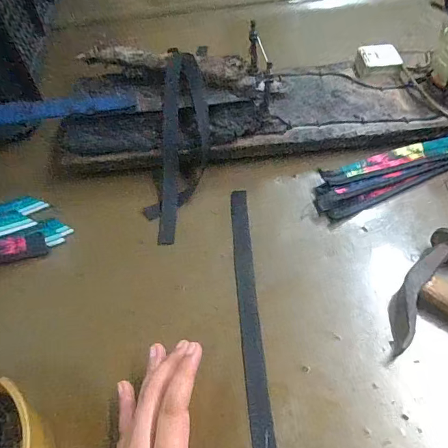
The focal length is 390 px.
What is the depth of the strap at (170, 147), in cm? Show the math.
Edge pixels: (192, 54), (161, 244)
Real span ≈ 21.5 cm
Apparent span = √((192 - 161)² + (244 - 54)²) = 193 px
Distance = focal length × real span / apparent span = 390 × 21.5 / 193 = 43.4 cm
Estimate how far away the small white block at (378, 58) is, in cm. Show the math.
Edge pixels: (353, 66), (403, 61)
Real span ≈ 6.4 cm
Apparent span = √((403 - 353)² + (66 - 61)²) = 50 px
Distance = focal length × real span / apparent span = 390 × 6.4 / 50 = 49.9 cm
